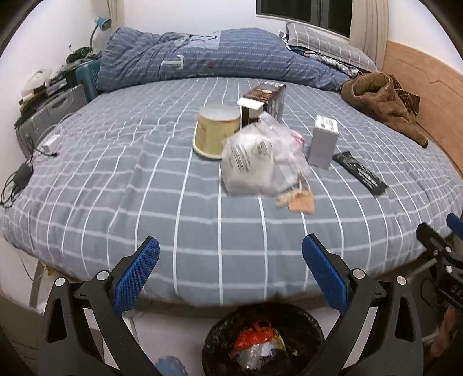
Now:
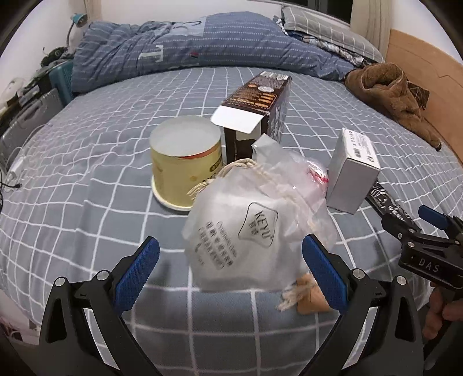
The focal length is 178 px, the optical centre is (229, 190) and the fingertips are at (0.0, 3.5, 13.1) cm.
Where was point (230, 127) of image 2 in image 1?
[246, 106]
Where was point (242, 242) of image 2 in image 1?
[253, 157]
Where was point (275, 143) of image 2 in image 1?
[270, 116]
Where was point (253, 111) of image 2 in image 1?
[258, 100]
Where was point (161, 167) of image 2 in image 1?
[205, 127]
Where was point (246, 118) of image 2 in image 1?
[255, 103]
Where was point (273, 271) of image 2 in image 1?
[271, 180]
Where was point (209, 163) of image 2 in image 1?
[234, 127]
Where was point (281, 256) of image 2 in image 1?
[275, 172]
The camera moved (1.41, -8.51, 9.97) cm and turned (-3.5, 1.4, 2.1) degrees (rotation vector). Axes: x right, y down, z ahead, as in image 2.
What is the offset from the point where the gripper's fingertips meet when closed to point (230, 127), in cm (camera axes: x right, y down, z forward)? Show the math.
Same point in image 1: (246, 106)
Lens distortion: too large to triangulate
Depth ~ 11.9 cm
Right of the camera ~ 0.1 cm
Down from the camera ~ -4.4 cm
Offset = (right, down, depth) - fingertips = (0.1, -4.4, 11.9) - (0.0, 3.5, 13.1) = (0.1, -7.9, -1.2) cm
Would closing now pinch that exact spot? no
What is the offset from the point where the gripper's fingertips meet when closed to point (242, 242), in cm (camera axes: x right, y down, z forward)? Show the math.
Same point in image 1: (253, 157)
Lens distortion: small
Without the rotation = (253, 157) rotated by (3.5, -1.4, -2.1) degrees = (247, 145)
Disparity in y = 145 - 242 = -97 px
Pixels from centre = 145 - 190 = -45 px
Depth = (focal length * move down - pixels from centre * move ahead) / disparity = (178 * (-8.51) - (-45) * 9.97) / (-97) = (-1514.78 - (-448.65)) / (-97) = -1066.13 / (-97) = 11.0 cm
Right of the camera = (x - centre x) * depth / focal length = (242 - 229) * 11.0 / 178 = 0.8 cm
Down from the camera = (y - centre y) * depth / focal length = (242 - 190) * 11.0 / 178 = 3.2 cm
Offset = (right, down, depth) - fingertips = (0.8, 3.2, 11.0) - (0.0, 3.5, 13.1) = (0.8, -0.3, -2.1) cm
Would closing now pinch that exact spot? yes
